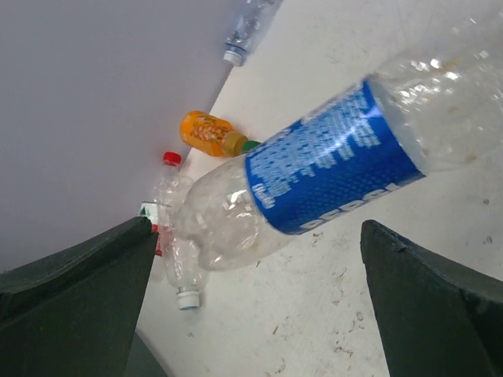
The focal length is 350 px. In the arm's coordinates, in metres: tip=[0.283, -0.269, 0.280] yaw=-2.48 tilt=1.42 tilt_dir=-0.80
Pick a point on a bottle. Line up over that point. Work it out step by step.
Bottle: pixel (318, 169)
Spot straight below the gripper: (427, 310)
Gap right in the picture ~ 0.024 m (as if seen from straight overhead; perspective puts the point's pixel left of the landing spot)
Gap up in the picture ~ 0.026 m
Picture right, in the arm's axes = (cos(yaw), sin(yaw)) = (cos(-2.48), sin(-2.48)) = (-0.789, -0.614)
Picture up, in the arm's axes = (-sin(yaw), cos(yaw)) = (0.614, -0.789)
Move = gap right * picture right + gap up * picture up = 0.024 * (-0.789, -0.614) + 0.026 * (0.614, -0.789) = (-0.003, -0.035) m
Goal = tip + move = (0.283, -0.269) + (-0.003, -0.035) = (0.280, -0.304) m
Distance to move = sqrt((-0.003)**2 + (-0.035)**2) = 0.035 m
Lined up to begin with (within 0.02 m)? 0.035 >= 0.02, so no
